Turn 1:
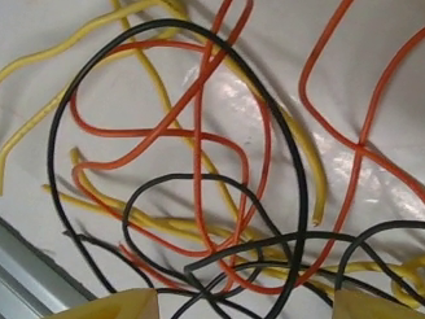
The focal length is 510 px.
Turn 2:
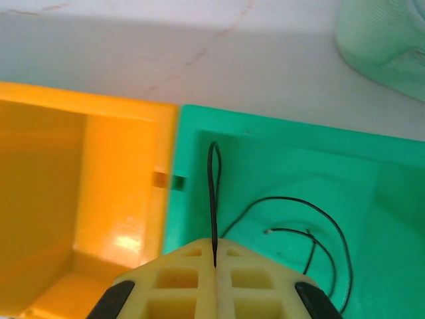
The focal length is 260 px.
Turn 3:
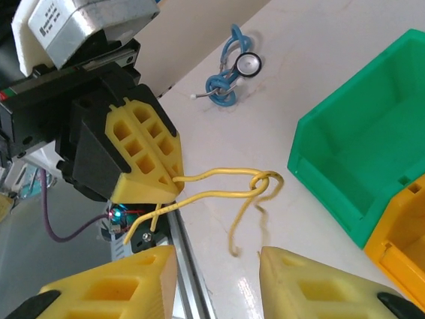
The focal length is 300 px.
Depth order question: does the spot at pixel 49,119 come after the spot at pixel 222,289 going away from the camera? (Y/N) N
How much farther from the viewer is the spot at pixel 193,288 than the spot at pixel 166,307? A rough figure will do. Roughly 29 centimeters
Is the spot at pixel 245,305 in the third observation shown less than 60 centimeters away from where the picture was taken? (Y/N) Y
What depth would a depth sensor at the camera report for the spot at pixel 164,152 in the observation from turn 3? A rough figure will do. Roughly 19 centimeters
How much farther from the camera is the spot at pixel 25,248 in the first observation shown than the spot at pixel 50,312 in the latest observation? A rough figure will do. 18 centimeters
